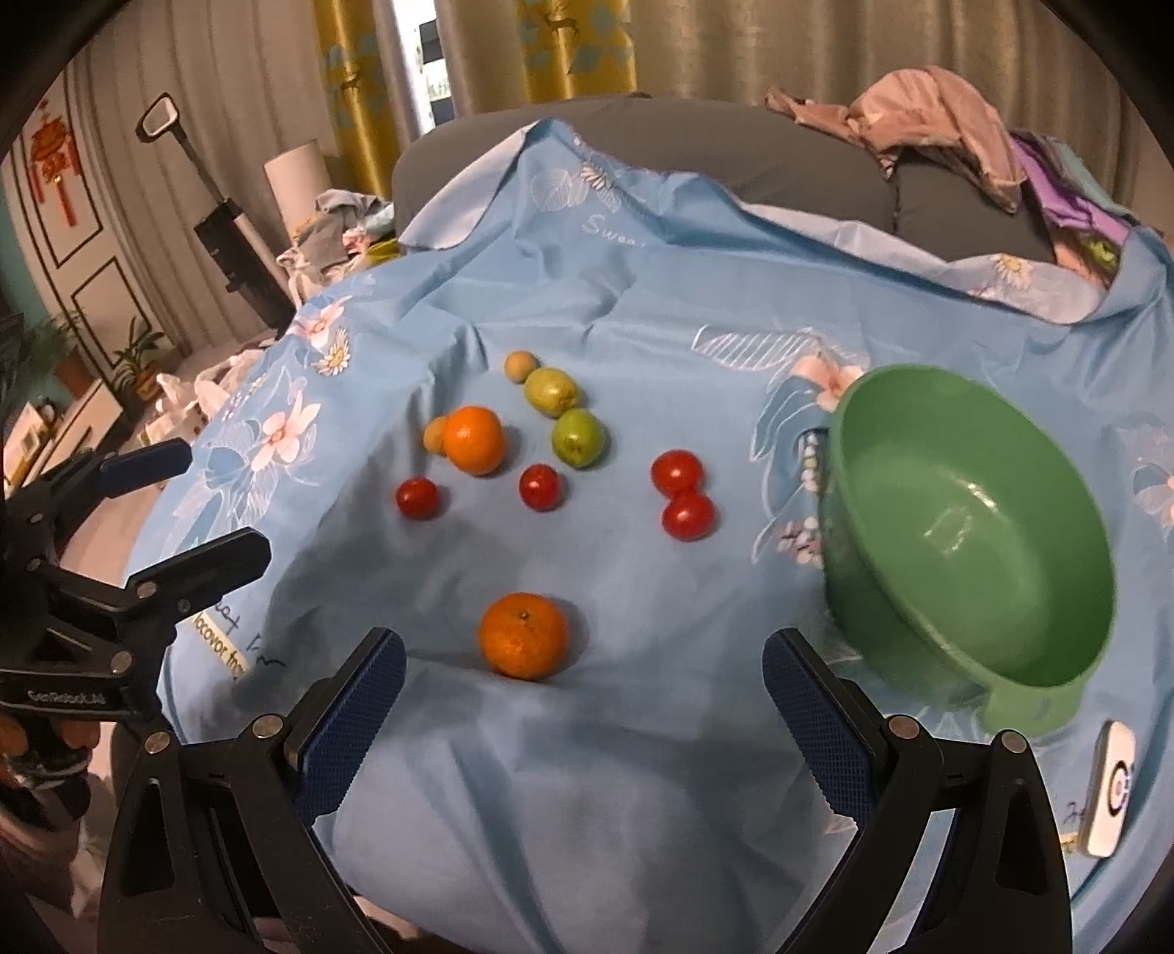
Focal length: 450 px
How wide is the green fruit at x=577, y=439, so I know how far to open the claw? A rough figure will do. About 3 centimeters
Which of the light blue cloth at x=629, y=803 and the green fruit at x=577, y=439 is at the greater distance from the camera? The green fruit
